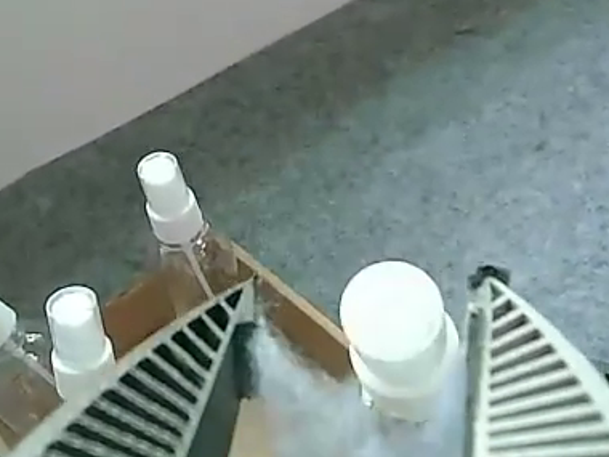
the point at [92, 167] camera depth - 50.7 centimeters
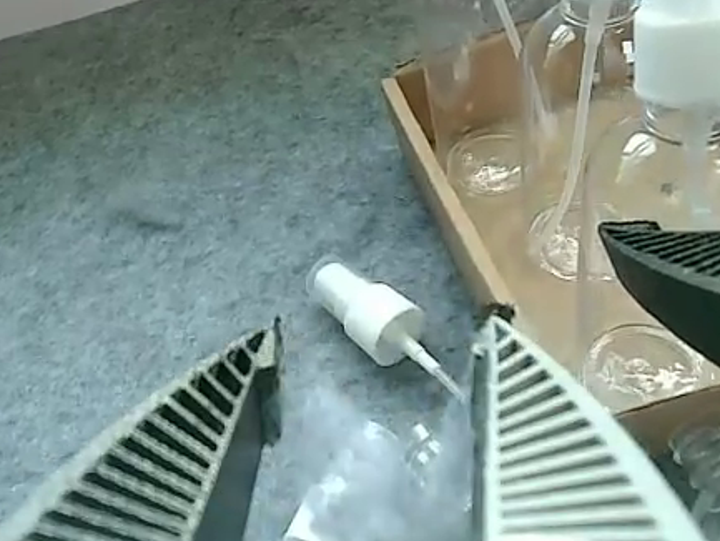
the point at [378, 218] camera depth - 29.5 centimeters
